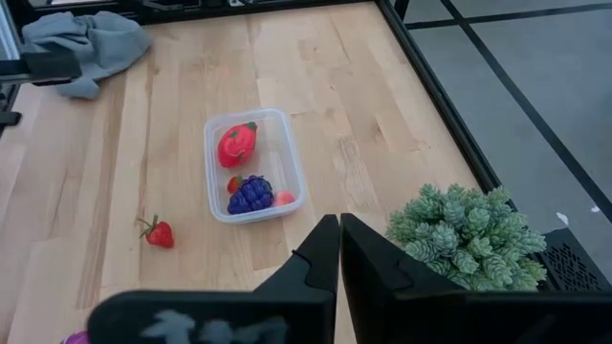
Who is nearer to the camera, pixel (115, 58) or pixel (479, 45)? pixel (115, 58)
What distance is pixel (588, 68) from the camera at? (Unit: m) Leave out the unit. 1.90
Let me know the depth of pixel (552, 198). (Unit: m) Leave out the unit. 1.41
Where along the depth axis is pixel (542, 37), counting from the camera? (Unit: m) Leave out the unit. 2.05
